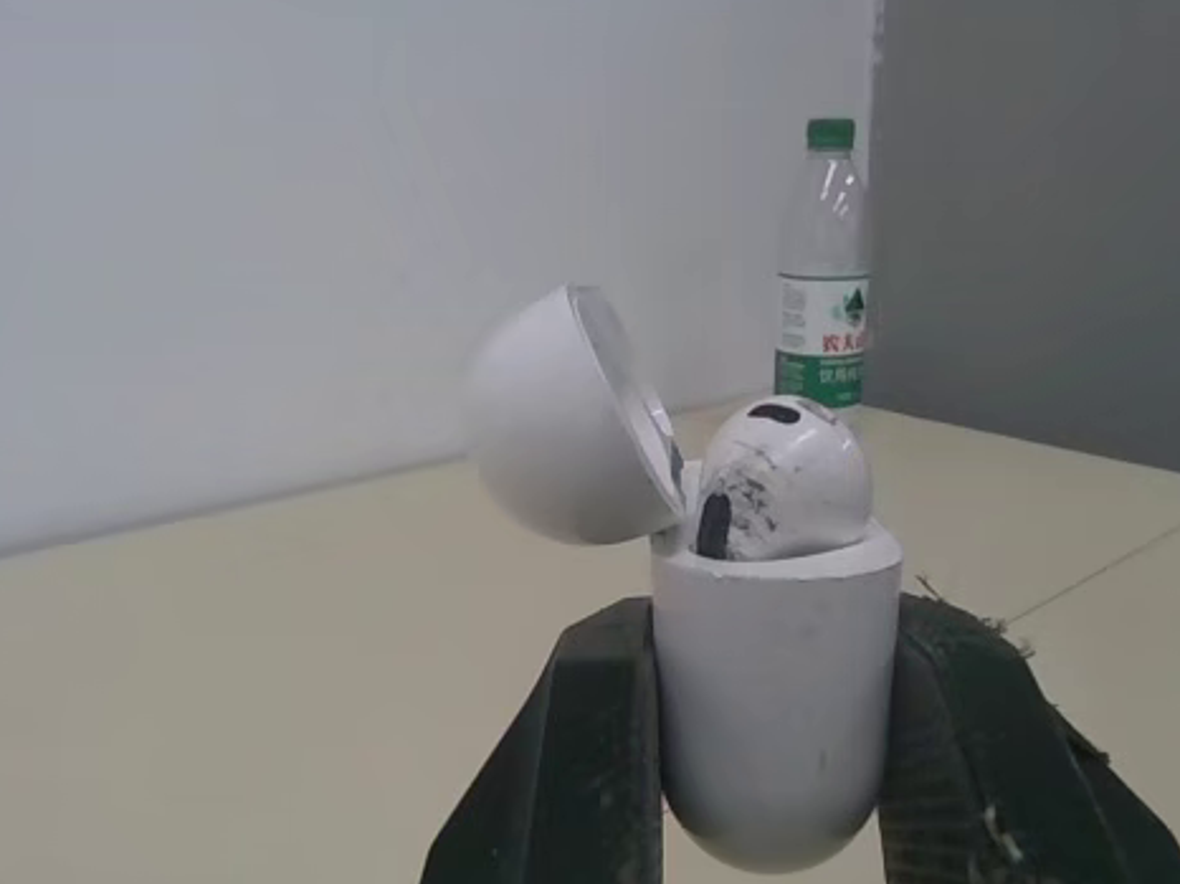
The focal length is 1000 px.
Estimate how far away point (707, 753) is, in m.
0.08
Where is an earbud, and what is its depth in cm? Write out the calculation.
Location: (786, 482)
Endpoints: (700, 478), (869, 478)
Apparent size = 869 − 700 = 169 px
Actual size ≈ 1.3 cm
Distance from the camera = focal length × actual size / apparent size = 1000 × 1.3 / 169 = 7.7 cm
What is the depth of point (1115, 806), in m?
0.07
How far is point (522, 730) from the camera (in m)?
0.07
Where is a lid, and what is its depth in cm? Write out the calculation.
Location: (571, 444)
Endpoints: (511, 320), (621, 540)
Apparent size = √((621 − 511)² + (540 − 320)²) = 246 px
Actual size ≈ 1.9 cm
Distance from the camera = focal length × actual size / apparent size = 1000 × 1.9 / 246 = 7.7 cm
